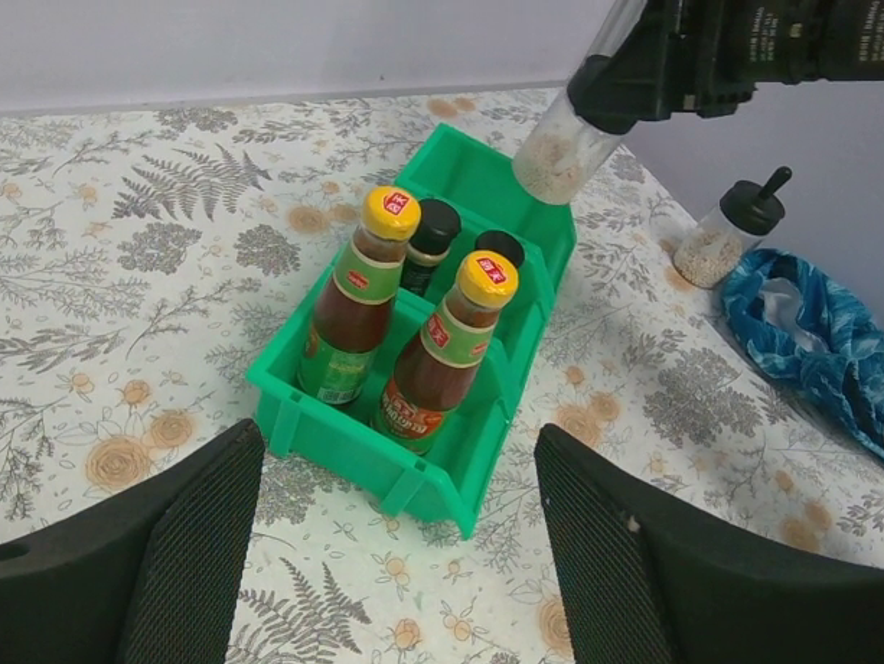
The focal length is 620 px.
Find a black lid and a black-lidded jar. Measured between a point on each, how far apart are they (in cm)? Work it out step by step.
Black lid: pixel (752, 208), depth ≈ 64.2 cm
Black-lidded jar: pixel (439, 230), depth ≈ 48.1 cm
Offset across the image ≈ 33.9 cm
Depth offset = 64.2 - 48.1 = 16.1 cm
Distance = √(offset across the image² + depth offset²) = √(33.9² + 16.1²) = 37.5 cm
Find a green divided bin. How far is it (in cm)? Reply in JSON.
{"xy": [430, 487], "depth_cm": 40.4}
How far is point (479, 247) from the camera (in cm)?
48.0
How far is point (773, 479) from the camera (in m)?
0.575
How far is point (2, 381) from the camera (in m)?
0.419
